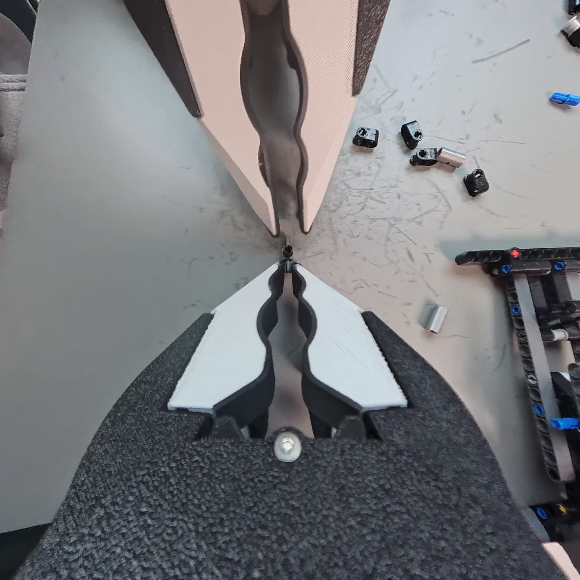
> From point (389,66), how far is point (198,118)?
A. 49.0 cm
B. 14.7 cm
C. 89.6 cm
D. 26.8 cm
B
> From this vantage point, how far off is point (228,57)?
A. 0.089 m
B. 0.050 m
A
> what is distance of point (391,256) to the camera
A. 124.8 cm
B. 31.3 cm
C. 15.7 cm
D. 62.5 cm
C
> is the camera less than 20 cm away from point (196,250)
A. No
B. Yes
B
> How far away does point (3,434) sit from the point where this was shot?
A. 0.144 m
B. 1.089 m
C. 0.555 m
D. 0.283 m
A
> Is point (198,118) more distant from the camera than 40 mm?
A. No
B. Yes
B
